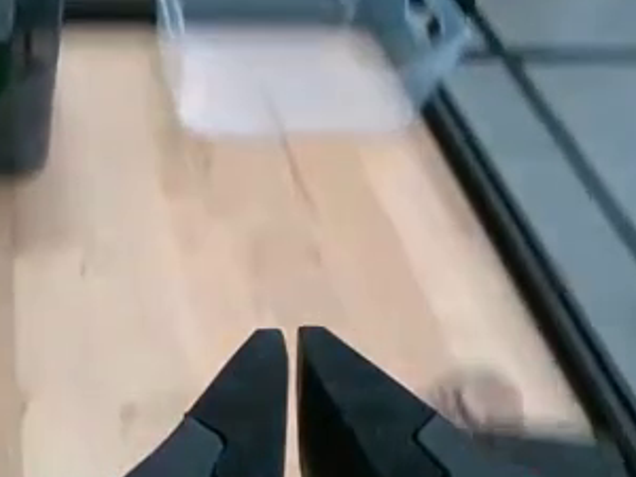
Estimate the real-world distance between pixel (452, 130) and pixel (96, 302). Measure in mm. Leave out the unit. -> 281
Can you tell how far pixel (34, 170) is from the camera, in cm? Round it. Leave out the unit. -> 40
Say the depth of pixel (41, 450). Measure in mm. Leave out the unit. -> 302
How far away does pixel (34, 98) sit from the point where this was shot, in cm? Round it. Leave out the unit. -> 35
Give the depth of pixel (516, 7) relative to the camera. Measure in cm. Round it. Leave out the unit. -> 252
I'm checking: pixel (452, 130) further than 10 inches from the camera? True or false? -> True
